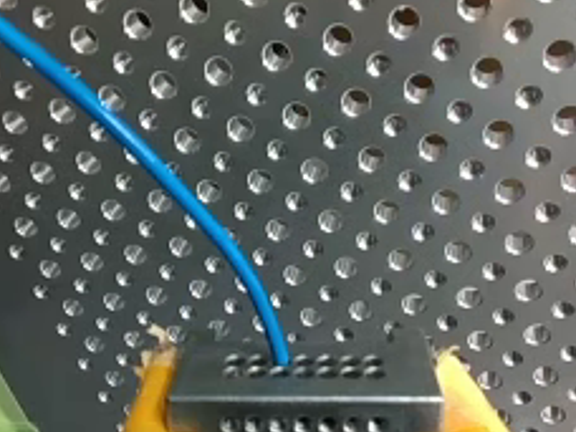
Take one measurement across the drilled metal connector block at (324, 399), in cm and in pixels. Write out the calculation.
Actual span ≈ 3.8 cm
Endpoints: (169, 409), (439, 392)
Span in pixels = √((439 - 169)² + (409 - 392)²) = 271 px
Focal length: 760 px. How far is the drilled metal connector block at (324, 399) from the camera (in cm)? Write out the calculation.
Distance = focal length · actual span / span in pixels = 760 · 3.8 / 271 = 10.7 cm
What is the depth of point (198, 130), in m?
0.255
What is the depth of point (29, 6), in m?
0.243
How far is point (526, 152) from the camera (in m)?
0.236
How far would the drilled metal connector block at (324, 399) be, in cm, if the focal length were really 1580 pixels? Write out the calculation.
Distance = focal length · actual span / span in pixels = 1580 · 3.8 / 271 = 22.2 cm
